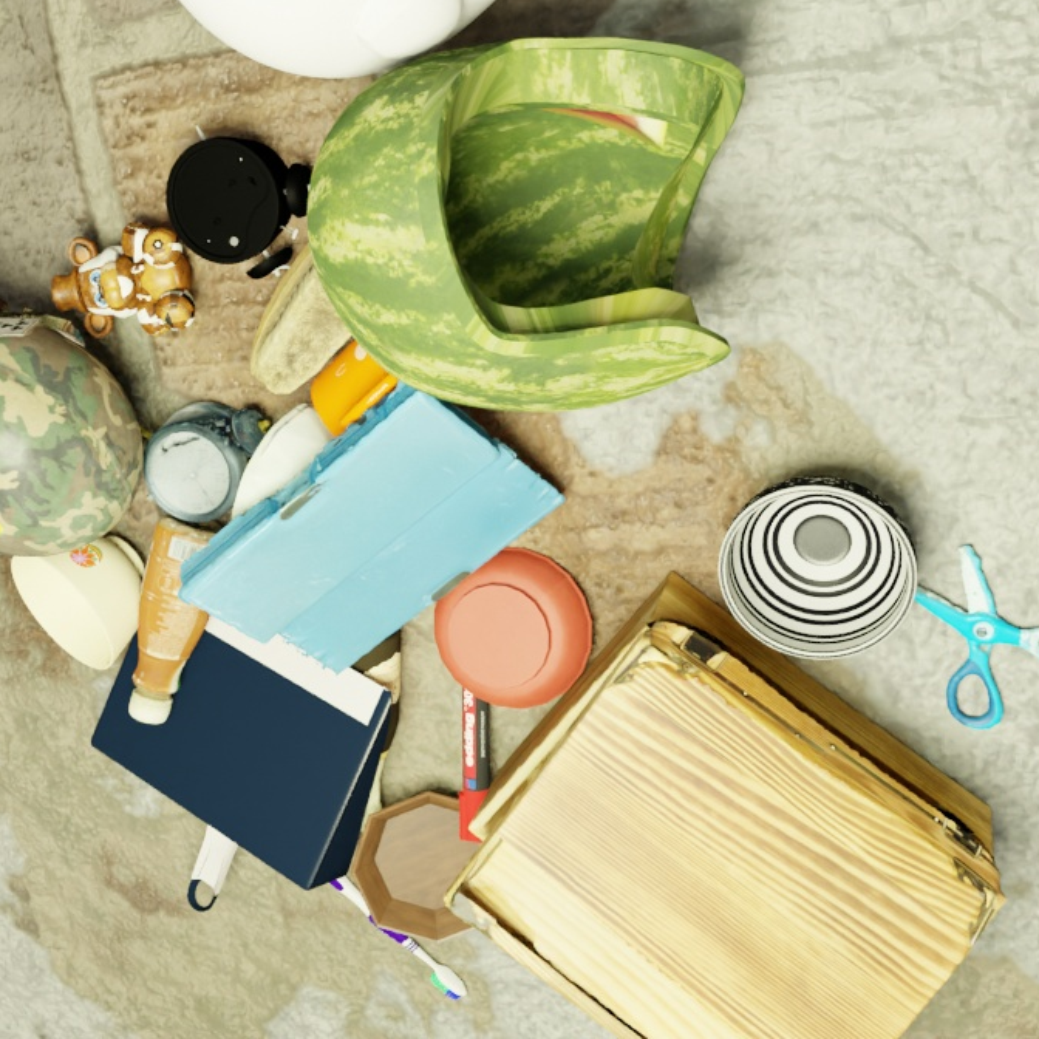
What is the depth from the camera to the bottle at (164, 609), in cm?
112.8
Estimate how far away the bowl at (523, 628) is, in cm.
104.3
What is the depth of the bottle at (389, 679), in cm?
113.0
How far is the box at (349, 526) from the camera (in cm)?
99.4
